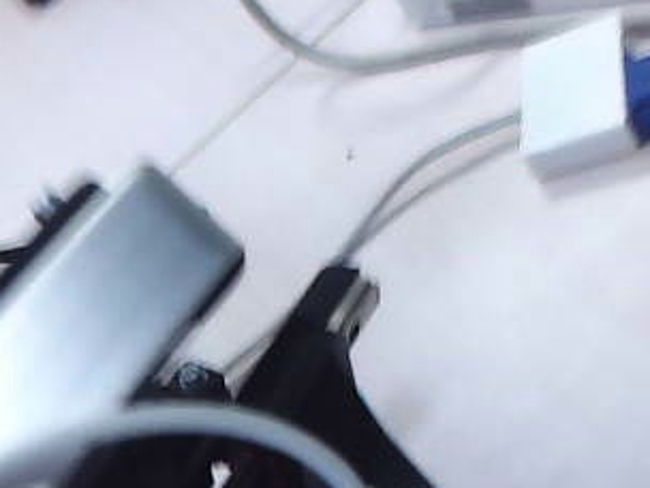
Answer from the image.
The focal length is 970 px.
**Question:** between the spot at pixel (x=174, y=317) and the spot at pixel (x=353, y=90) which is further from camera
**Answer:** the spot at pixel (x=353, y=90)

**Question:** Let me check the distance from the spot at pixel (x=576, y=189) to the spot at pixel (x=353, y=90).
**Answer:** around 152mm

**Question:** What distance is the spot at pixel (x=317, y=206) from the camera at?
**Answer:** around 432mm

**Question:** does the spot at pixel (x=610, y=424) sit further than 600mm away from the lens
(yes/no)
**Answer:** no

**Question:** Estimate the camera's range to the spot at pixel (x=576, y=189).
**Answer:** around 350mm

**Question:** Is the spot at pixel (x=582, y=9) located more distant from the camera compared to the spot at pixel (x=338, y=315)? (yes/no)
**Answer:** yes

